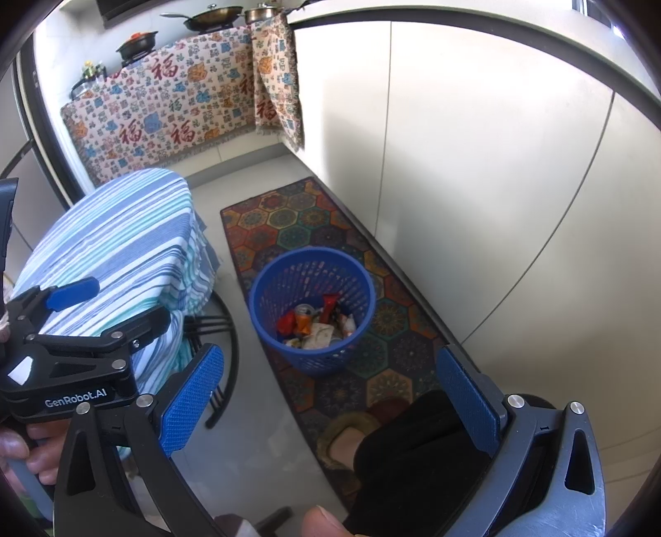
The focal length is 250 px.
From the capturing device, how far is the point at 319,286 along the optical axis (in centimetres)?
62.6

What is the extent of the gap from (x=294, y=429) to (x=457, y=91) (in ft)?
2.62

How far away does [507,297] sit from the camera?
359mm

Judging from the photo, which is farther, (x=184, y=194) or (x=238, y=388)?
(x=238, y=388)

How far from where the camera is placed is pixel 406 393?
0.60 m

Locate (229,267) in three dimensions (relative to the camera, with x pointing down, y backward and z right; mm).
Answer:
(-29, -863, -350)

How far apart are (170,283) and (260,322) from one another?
0.833ft

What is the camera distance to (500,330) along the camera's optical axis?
395 mm

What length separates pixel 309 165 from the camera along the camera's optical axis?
1.02 metres

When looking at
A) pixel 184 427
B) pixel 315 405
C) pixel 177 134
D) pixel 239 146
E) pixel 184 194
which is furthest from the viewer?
pixel 239 146

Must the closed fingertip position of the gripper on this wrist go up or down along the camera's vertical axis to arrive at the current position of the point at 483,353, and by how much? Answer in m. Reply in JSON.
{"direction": "down", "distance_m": 0.134}

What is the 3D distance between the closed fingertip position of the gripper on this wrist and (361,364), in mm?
574

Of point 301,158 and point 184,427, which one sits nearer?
point 184,427

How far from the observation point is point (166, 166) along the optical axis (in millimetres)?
1004

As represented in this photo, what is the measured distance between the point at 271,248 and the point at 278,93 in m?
0.65

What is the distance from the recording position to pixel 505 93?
0.21 m

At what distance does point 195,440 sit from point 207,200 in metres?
1.05

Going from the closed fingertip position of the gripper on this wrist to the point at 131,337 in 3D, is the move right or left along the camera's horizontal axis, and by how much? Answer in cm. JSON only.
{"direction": "left", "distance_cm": 11.8}

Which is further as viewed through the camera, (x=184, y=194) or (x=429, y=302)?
(x=429, y=302)

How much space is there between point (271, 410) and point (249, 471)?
19.5cm

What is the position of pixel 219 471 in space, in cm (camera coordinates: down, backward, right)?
(53.7, -49.8, -29.5)

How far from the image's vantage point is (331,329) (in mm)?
639

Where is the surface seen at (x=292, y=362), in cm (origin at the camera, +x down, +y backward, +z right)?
(18.9, -52.5, -7.5)

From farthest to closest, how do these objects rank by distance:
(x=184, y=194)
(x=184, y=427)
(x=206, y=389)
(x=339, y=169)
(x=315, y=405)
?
1. (x=339, y=169)
2. (x=315, y=405)
3. (x=184, y=194)
4. (x=206, y=389)
5. (x=184, y=427)

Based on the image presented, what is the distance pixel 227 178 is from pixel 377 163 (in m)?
0.98

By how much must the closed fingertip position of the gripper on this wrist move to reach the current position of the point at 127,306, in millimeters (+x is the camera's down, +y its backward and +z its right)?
(4, -120, -256)

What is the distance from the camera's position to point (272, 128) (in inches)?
41.70
